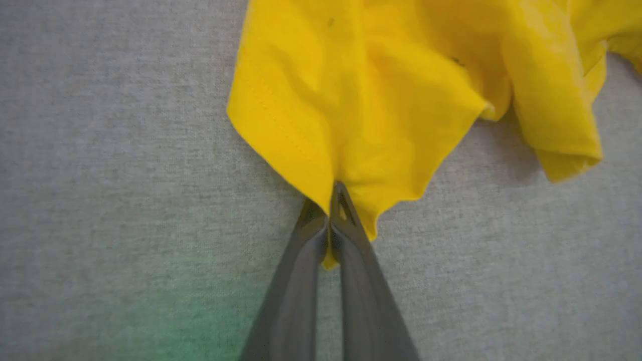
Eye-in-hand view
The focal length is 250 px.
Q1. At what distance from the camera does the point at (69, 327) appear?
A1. Approx. 7.1cm

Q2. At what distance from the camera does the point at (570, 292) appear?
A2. Approx. 10.0cm

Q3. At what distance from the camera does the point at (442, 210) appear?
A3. Approx. 9.7cm

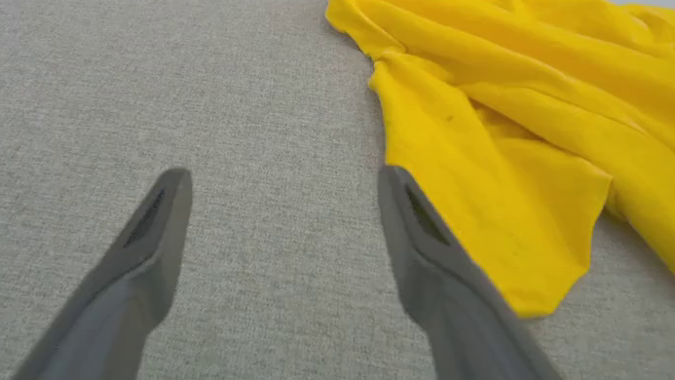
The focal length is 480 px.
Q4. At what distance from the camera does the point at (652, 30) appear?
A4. Approx. 33.9cm

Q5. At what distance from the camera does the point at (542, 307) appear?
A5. Approx. 17.7cm

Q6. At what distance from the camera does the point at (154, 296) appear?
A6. Approx. 7.9cm

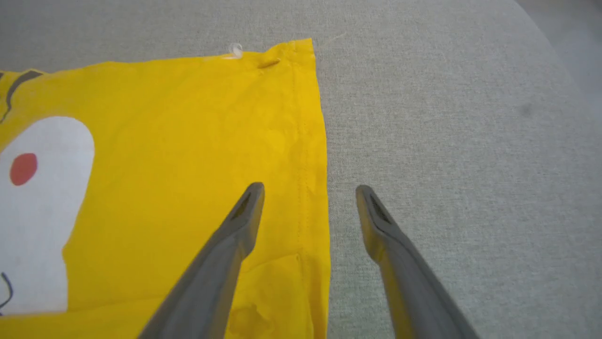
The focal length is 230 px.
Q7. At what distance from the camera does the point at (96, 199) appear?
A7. Approx. 13.0cm

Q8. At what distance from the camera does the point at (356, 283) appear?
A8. Approx. 12.2cm

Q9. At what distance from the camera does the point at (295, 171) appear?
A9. Approx. 13.8cm

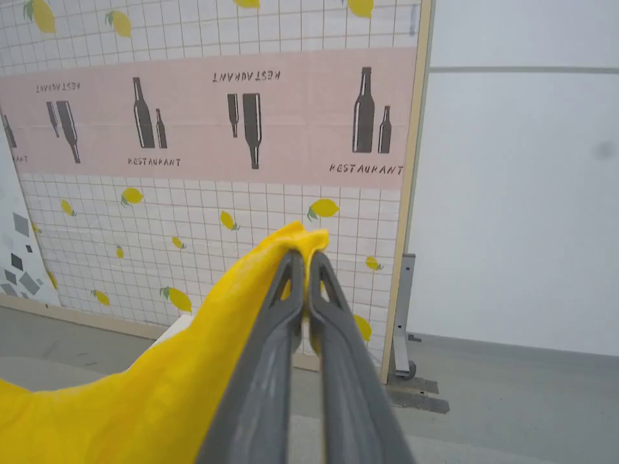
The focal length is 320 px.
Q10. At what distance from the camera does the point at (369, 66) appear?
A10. Approx. 70.1cm

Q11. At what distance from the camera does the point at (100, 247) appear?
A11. Approx. 105.1cm

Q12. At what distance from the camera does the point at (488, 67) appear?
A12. Approx. 79.6cm

